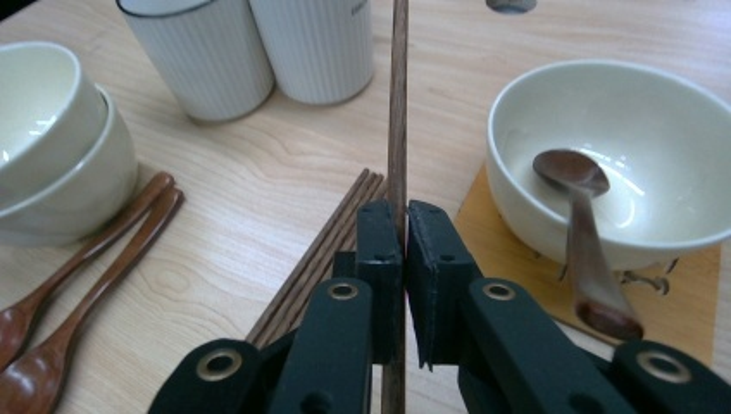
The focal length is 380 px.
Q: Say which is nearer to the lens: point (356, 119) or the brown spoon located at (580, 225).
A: brown spoon located at (580, 225)
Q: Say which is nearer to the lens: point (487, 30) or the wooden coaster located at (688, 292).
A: wooden coaster located at (688, 292)
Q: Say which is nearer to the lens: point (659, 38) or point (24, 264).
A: point (24, 264)
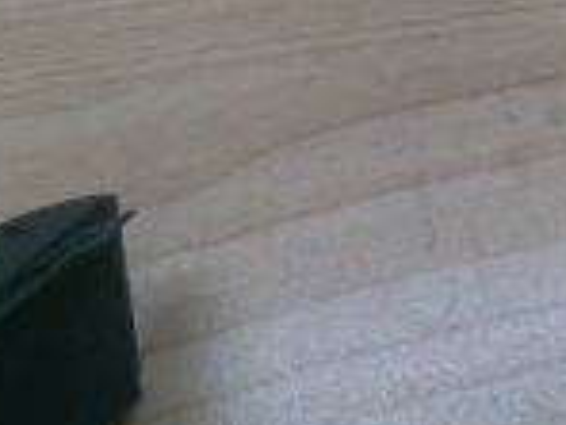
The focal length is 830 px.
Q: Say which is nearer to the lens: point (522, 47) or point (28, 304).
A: point (28, 304)
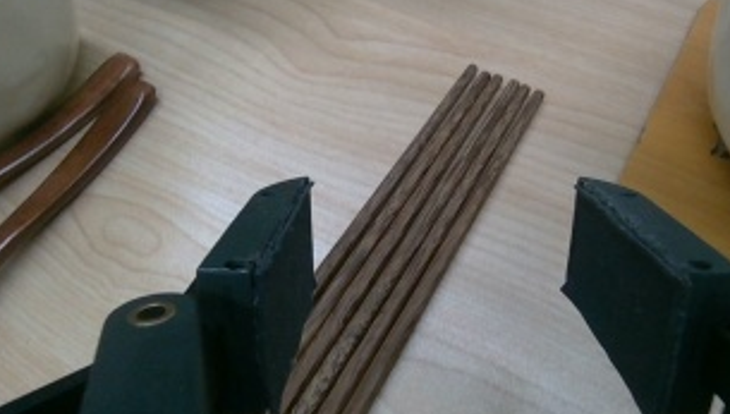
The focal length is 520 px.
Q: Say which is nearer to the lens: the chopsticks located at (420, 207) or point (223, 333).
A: point (223, 333)
